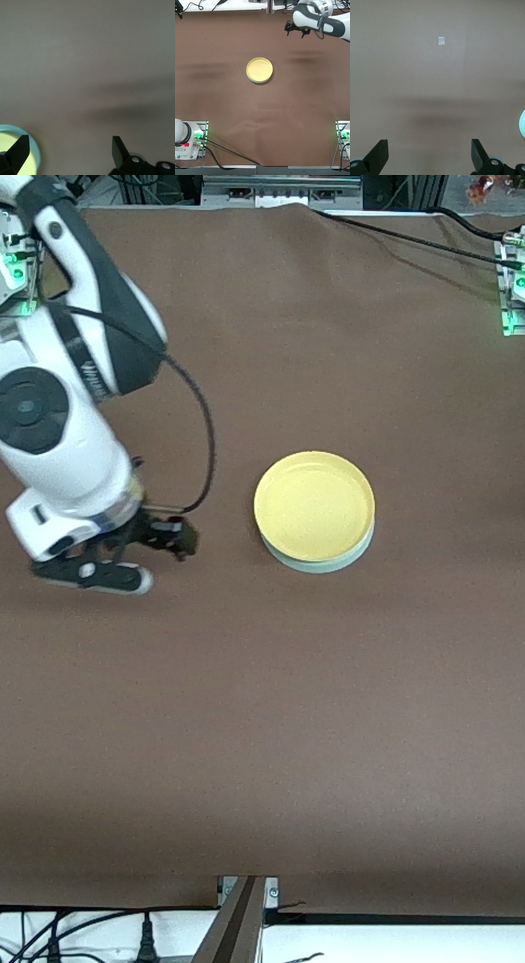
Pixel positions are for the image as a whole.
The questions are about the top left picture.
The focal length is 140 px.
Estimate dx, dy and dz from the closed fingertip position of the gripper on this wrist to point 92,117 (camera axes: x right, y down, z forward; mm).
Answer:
(31, 17, 201)

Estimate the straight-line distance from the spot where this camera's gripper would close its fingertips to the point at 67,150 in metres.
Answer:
0.247

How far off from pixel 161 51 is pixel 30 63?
12.49 inches

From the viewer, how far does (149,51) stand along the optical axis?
335mm

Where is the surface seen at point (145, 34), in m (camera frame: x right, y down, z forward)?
(0.135, -0.122, 0.330)

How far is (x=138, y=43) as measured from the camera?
33.3 cm

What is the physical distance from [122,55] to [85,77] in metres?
0.102

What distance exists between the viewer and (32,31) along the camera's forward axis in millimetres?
339

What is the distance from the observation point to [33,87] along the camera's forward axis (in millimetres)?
359

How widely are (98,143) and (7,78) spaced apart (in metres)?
0.295

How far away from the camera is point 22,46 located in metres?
0.346

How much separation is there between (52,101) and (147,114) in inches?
9.54

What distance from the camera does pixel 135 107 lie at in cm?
35.5

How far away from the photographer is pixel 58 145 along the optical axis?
14.95 inches

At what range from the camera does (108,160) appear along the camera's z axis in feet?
1.242

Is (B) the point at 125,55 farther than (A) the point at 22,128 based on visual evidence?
No

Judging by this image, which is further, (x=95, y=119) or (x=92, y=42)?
(x=95, y=119)

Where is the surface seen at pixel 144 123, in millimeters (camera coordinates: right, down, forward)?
(143, 90, 360)

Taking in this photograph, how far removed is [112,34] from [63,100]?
20.0 cm

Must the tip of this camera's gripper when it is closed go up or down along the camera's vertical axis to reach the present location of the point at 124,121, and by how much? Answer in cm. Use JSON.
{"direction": "down", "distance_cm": 2.6}

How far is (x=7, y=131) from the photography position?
37.0 cm

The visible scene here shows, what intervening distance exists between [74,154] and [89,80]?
0.204 metres

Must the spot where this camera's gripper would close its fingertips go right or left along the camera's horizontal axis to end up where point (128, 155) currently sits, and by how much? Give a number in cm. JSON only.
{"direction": "right", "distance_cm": 5.0}

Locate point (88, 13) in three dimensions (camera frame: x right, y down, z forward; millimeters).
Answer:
(2, -173, 328)
